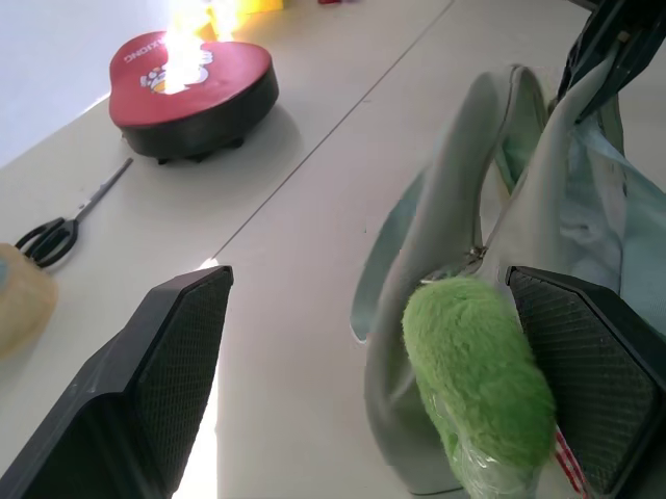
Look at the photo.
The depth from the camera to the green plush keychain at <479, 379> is 3.2 inches.
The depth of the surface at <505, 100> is 6.5 inches.
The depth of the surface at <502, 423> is 3.0 inches.
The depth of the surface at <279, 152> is 17.8 inches.
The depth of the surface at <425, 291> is 4.0 inches.
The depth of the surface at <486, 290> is 3.9 inches.
